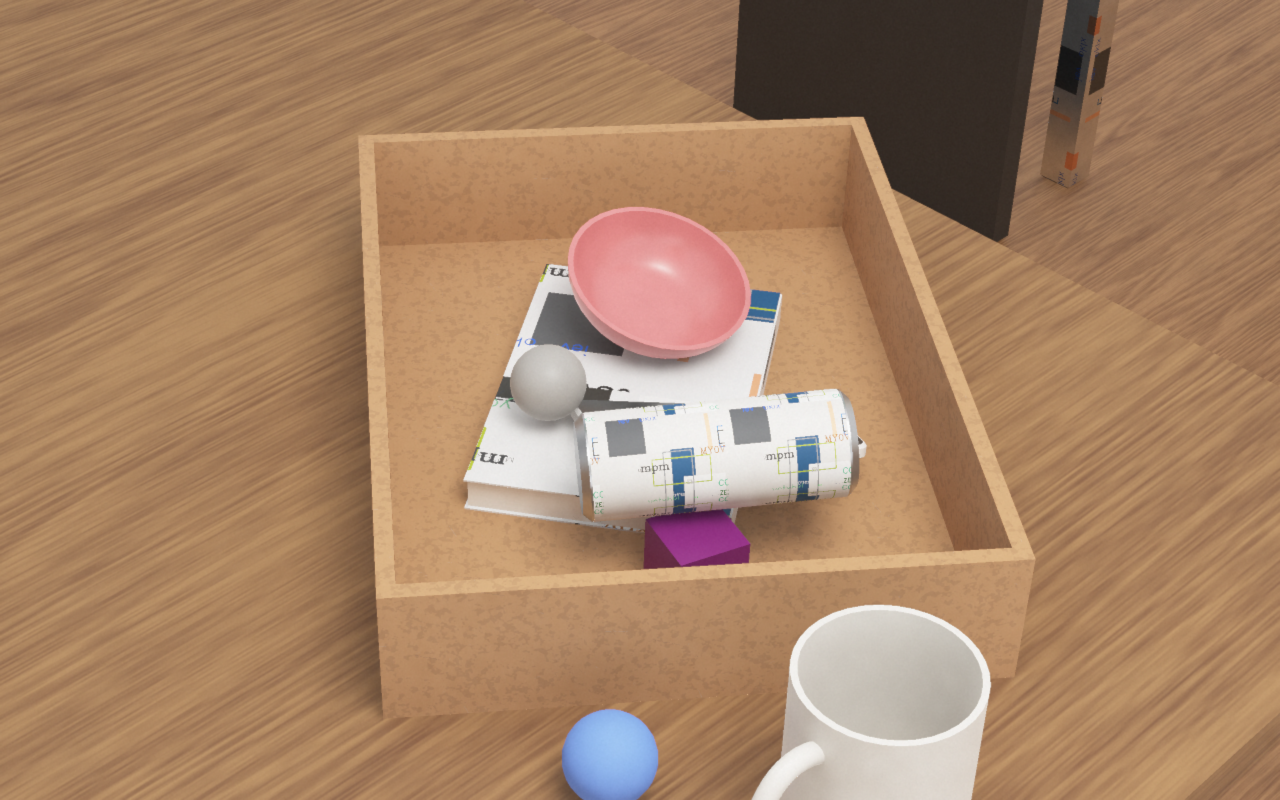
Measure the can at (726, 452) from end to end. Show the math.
Actual size ~ 13.5 cm
Opposite edges: (576, 468), (857, 440)
Size in pixels = sqrt((857 - 576)**2 + (468 - 440)**2) = 282 px
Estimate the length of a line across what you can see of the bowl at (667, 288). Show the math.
Actual size ~ 10.3 cm
Opposite edges: (572, 241), (740, 325)
Size in pixels = sqrt((740 - 572)**2 + (325 - 241)**2) = 188 px
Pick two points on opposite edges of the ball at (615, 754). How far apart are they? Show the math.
Actual size ~ 4.2 cm
Opposite edges: (562, 754), (657, 754)
Size in pixels = 657 - 562 = 95 px
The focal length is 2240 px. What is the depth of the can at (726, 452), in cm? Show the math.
Depth = focal length * actual size / size in pixels = 2240 * 13.5 / 282 = 107.2 cm
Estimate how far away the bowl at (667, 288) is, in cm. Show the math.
Depth = focal length * actual size / size in pixels = 2240 * 10.3 / 188 = 122.7 cm
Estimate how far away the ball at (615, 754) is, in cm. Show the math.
Depth = focal length * actual size / size in pixels = 2240 * 4.2 / 95 = 99.0 cm
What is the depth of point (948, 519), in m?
1.149
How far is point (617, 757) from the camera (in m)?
0.973
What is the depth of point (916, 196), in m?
2.636
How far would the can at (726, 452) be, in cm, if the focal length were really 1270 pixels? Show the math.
Depth = focal length * actual size / size in pixels = 1270 * 13.5 / 282 = 60.8 cm
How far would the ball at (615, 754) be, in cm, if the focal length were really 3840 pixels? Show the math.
Depth = focal length * actual size / size in pixels = 3840 * 4.2 / 95 = 169.8 cm
